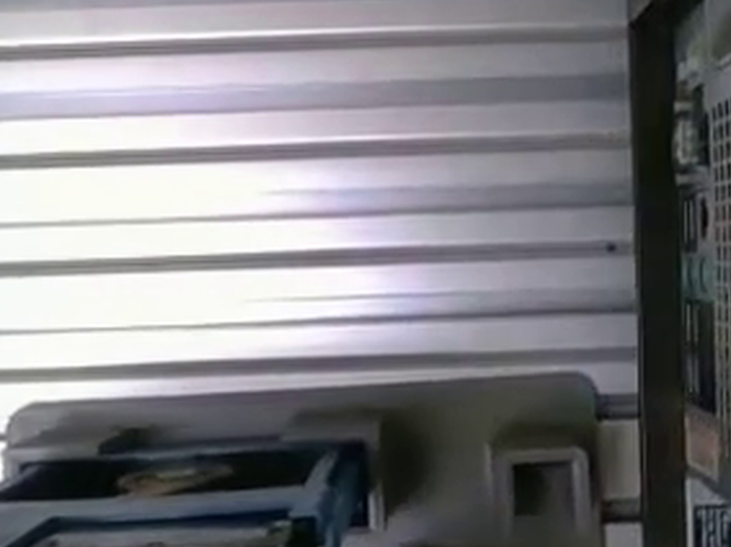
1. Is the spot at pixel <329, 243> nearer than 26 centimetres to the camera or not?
no
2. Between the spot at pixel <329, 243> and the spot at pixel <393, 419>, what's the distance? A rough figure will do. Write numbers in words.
seven centimetres
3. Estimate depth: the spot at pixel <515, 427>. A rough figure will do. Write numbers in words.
thirty-seven centimetres
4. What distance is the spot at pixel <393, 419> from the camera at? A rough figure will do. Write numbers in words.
thirty-seven centimetres
